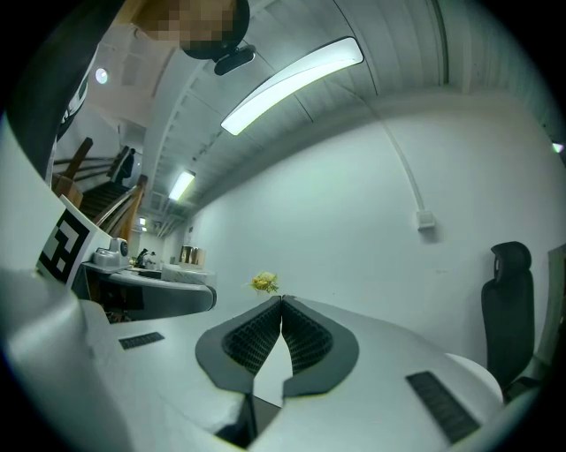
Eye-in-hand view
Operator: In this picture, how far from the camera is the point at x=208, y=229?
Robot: 2052 millimetres.
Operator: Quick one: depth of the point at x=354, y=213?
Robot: 728 millimetres.
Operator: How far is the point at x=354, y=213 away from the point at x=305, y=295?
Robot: 580 millimetres.
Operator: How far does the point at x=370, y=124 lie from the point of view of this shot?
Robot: 771 millimetres.
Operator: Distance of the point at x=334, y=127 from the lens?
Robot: 988 millimetres.
